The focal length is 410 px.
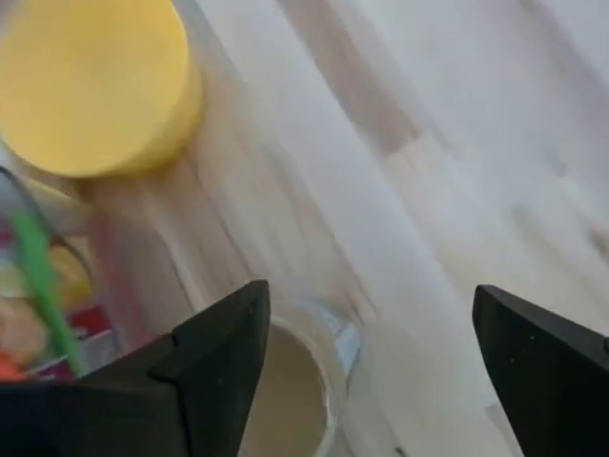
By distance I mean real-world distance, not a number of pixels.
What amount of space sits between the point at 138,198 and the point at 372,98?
160mm

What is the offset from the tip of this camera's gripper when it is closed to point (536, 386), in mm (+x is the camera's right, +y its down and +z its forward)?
(25, 11, -33)

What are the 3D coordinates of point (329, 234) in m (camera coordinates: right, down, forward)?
(0.015, 0.003, 0.243)

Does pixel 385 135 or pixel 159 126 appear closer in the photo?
pixel 159 126

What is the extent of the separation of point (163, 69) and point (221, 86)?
4.5cm

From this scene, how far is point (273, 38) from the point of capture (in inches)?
10.37

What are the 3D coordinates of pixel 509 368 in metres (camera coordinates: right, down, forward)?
(0.044, 0.030, 0.084)

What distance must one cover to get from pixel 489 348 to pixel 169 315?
0.210 m

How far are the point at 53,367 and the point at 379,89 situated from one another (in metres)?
0.219

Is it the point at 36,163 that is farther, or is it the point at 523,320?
the point at 36,163

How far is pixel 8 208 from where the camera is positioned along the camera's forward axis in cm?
19.8

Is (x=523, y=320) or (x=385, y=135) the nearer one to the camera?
(x=523, y=320)

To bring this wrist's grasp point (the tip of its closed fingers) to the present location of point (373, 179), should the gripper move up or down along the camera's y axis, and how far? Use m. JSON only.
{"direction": "up", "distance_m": 0.048}

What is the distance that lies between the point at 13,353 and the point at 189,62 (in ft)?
0.524

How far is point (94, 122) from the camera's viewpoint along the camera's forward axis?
0.239 m

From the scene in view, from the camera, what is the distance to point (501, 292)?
95mm

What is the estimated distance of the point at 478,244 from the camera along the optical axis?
0.738 feet

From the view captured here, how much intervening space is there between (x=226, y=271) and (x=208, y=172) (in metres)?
0.063

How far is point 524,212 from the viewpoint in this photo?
0.221 m

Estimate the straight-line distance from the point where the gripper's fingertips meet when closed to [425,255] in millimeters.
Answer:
132

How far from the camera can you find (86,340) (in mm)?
197

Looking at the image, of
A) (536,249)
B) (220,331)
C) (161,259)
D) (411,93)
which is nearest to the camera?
(220,331)

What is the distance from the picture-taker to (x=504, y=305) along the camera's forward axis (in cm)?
8.6

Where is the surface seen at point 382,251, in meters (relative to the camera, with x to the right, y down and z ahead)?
(0.045, 0.014, 0.236)

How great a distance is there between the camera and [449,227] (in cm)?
22.9

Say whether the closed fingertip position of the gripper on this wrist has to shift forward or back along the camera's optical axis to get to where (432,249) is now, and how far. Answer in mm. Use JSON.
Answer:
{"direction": "forward", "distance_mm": 122}

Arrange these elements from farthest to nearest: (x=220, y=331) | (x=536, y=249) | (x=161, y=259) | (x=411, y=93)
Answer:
(x=161, y=259)
(x=411, y=93)
(x=536, y=249)
(x=220, y=331)
